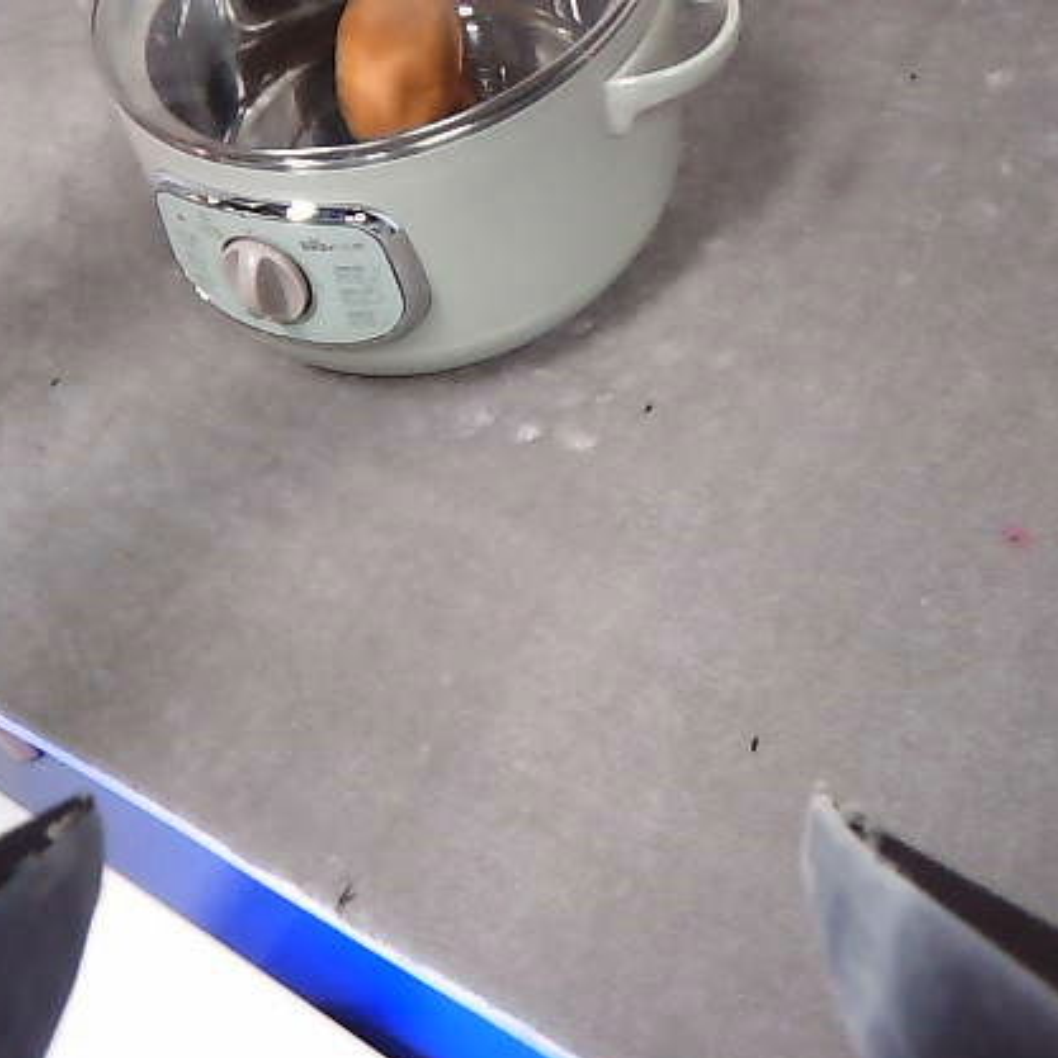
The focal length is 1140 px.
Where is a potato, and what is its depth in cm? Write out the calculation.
Pixel: (399, 62)
Opposite edges: (336, 71), (465, 71)
Size in the image = 465 - 336 = 129 px
True size ≈ 5.7 cm
Depth = focal length × true size / size in the image = 1140 × 5.7 / 129 = 50.4 cm
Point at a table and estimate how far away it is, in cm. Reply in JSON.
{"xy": [861, 508], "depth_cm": 46.1}
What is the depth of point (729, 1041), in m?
0.374
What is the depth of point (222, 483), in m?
0.524
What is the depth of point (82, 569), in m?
0.513
